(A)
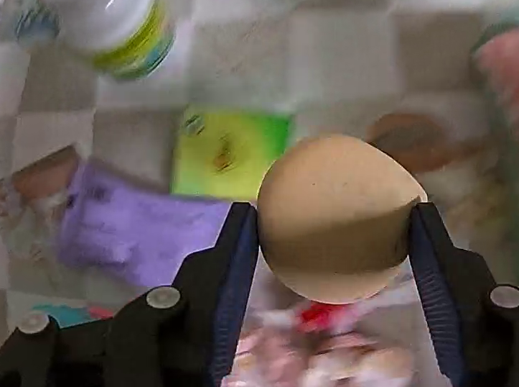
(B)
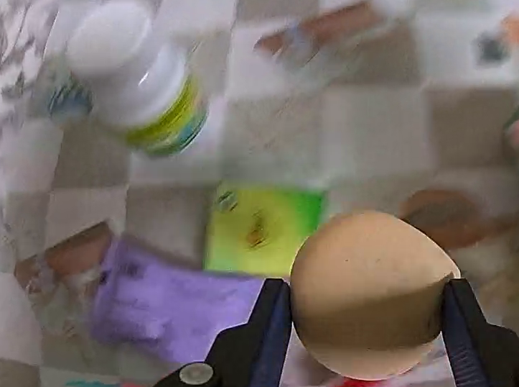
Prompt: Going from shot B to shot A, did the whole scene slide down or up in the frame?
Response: Up.

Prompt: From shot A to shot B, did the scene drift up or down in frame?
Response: Down.

